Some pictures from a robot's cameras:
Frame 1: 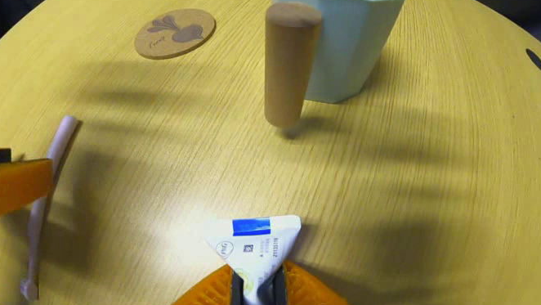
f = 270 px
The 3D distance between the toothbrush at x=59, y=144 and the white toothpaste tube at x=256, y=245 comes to 0.18 meters.
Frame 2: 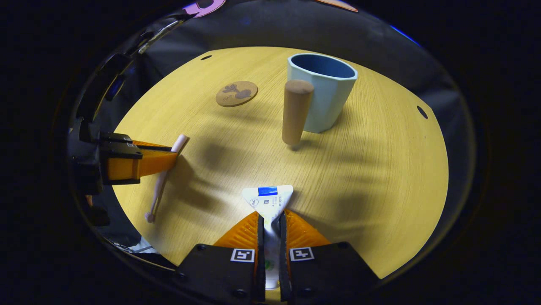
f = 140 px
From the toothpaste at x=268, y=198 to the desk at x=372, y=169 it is 0.15 meters.
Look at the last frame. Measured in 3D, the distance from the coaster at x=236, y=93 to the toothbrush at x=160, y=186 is 0.22 meters.
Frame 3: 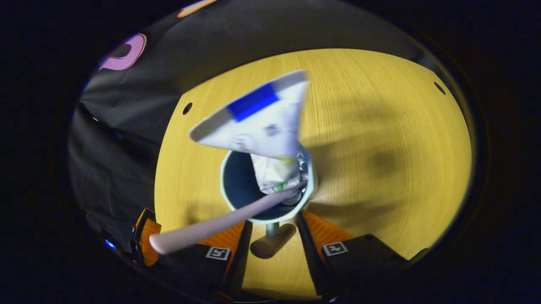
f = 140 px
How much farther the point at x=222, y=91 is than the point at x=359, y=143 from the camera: 0.13 meters.
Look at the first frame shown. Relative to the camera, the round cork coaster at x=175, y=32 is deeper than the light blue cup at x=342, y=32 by 0.10 meters.
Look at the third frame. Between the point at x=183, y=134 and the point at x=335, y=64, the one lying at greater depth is the point at x=183, y=134.
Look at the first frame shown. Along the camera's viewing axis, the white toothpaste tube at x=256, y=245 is 0.12 meters out.
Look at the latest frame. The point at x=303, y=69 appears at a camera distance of 0.26 meters.
